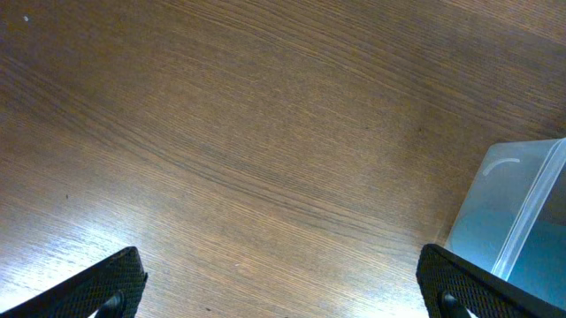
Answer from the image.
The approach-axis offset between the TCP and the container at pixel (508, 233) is 9.3 centimetres.
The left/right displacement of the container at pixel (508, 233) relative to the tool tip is 16.6 centimetres to the right.
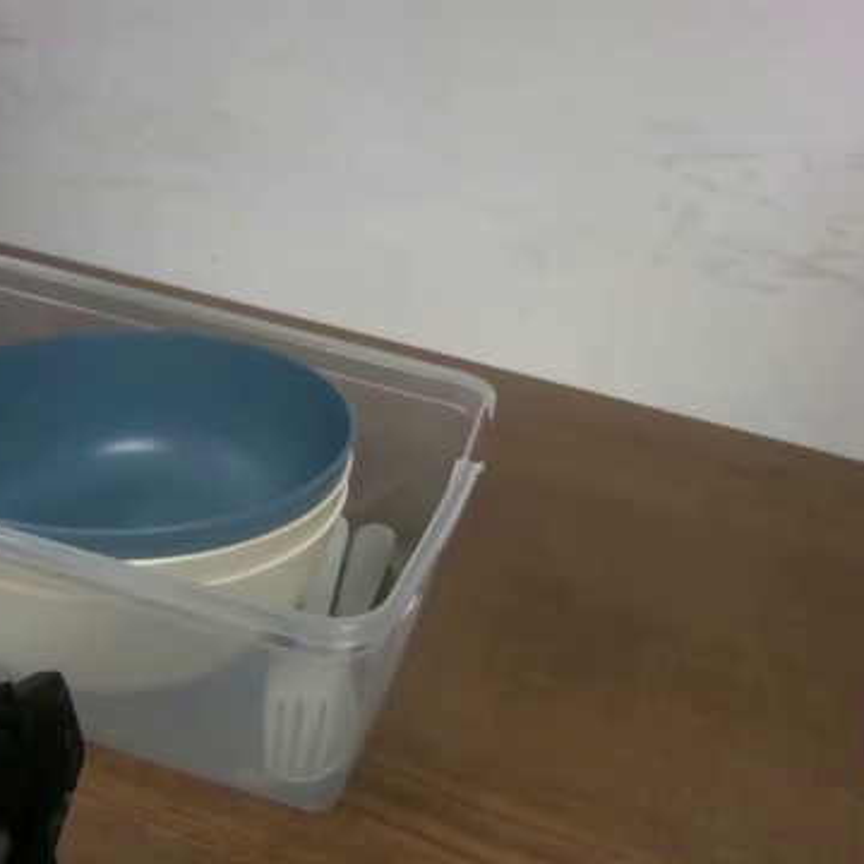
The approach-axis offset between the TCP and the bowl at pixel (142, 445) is 26.3 centimetres.
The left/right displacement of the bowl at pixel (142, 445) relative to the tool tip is 15.1 centimetres to the left.
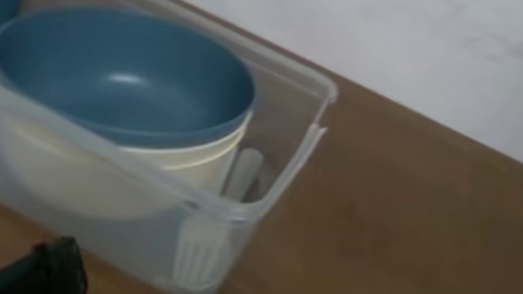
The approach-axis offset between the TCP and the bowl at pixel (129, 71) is 27.6 centimetres.
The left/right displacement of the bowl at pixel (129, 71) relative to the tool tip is 14.6 centimetres to the left.
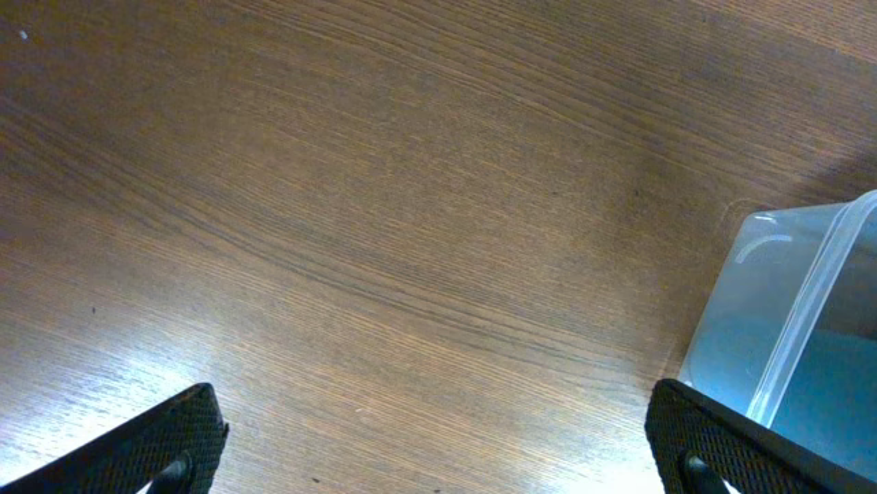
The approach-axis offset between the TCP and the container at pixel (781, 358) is 8.7 centimetres.
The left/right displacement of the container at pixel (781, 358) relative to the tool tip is 15.7 centimetres to the right.
